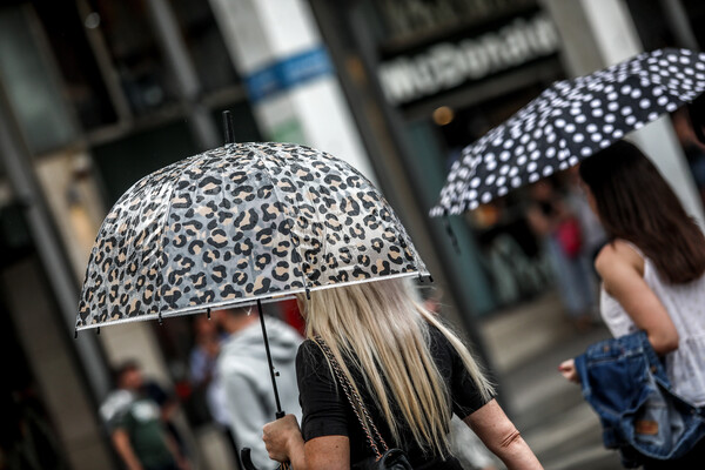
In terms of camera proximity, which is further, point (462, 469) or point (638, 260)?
point (638, 260)

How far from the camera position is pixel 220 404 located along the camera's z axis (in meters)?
17.7

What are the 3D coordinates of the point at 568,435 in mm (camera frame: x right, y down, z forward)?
(1738, 1615, 15461)

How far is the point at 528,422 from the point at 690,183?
11.0 ft

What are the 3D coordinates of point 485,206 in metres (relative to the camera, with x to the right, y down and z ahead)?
(1.83, -0.40, 26.37)

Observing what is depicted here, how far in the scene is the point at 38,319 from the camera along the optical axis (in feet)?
62.7

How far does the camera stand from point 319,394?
539 cm

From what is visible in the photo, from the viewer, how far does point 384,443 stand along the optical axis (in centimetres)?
540

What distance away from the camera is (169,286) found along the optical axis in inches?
207

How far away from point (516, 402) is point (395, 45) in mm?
4706

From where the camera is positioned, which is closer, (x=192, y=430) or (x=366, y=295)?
(x=366, y=295)

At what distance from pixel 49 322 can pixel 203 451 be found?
7.88 feet

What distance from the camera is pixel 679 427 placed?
6.98 m

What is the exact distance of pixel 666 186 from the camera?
286 inches

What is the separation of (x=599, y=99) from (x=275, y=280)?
108 inches

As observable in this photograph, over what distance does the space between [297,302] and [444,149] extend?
61.8ft

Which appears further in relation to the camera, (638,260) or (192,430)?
(192,430)

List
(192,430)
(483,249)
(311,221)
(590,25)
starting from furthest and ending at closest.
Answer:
(483,249) → (192,430) → (590,25) → (311,221)

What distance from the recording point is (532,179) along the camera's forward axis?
7.25 m

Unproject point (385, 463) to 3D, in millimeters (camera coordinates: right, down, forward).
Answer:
(91, 618, 5187)

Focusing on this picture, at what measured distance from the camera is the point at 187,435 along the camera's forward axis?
2023cm

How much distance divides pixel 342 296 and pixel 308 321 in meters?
0.14

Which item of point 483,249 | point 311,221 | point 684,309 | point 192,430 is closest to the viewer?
point 311,221
